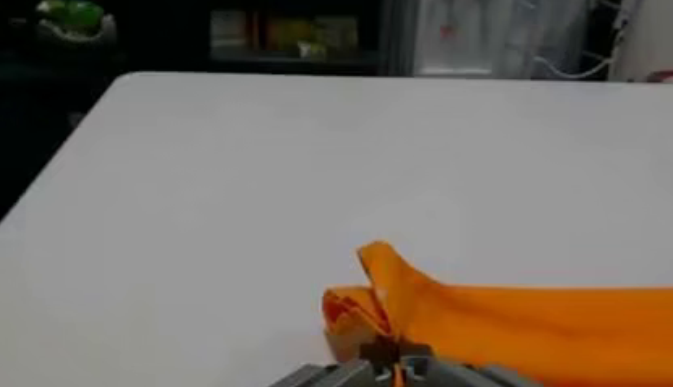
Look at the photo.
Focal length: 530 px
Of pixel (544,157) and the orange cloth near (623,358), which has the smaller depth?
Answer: the orange cloth near (623,358)
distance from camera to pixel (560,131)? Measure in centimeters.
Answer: 53 cm
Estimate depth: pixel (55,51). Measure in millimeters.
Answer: 1650 mm
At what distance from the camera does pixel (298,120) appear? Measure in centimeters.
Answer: 53 cm
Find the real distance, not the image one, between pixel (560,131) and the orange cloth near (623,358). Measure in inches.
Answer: 12 in
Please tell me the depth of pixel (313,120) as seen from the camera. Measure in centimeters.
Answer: 53 cm
